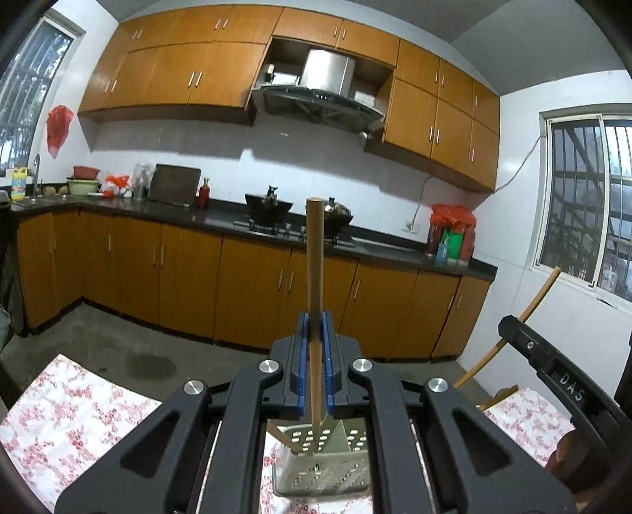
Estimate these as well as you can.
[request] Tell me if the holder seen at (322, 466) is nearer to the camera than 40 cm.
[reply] yes
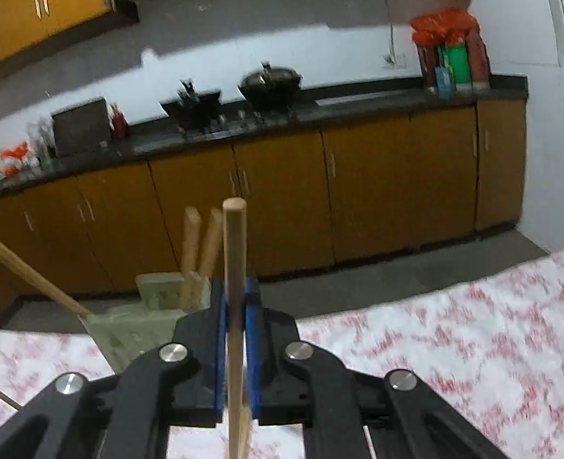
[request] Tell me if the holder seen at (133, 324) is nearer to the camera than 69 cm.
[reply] yes
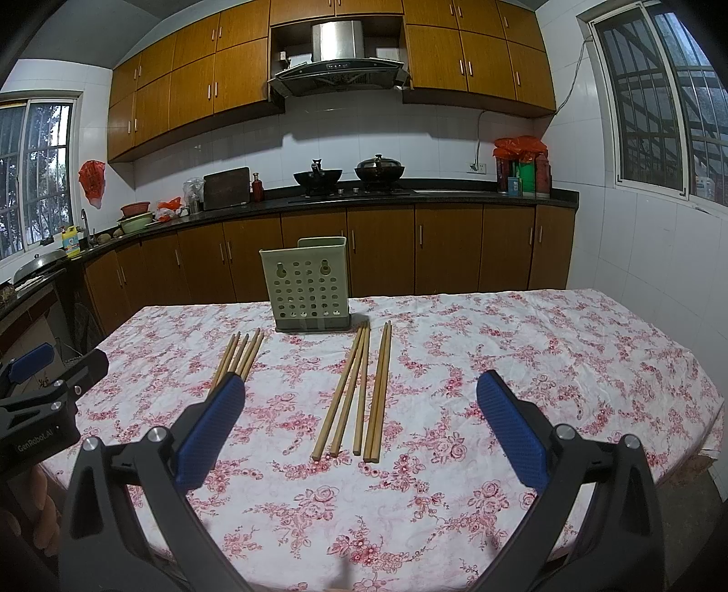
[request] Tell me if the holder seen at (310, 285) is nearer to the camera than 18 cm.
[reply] no
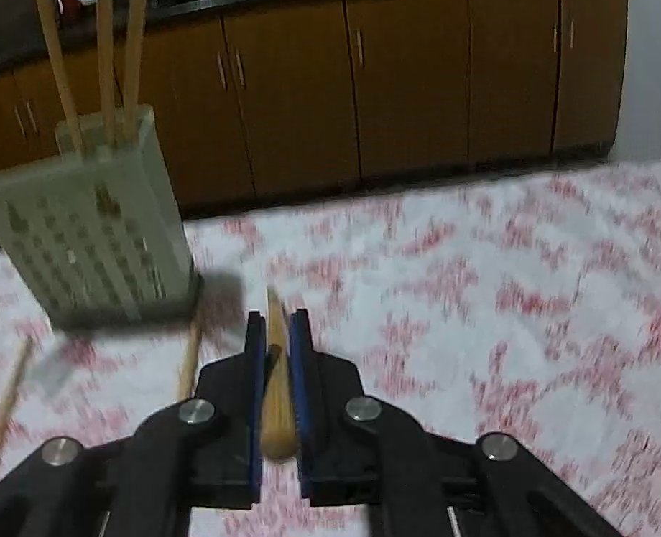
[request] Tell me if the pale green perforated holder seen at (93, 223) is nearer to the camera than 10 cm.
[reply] no
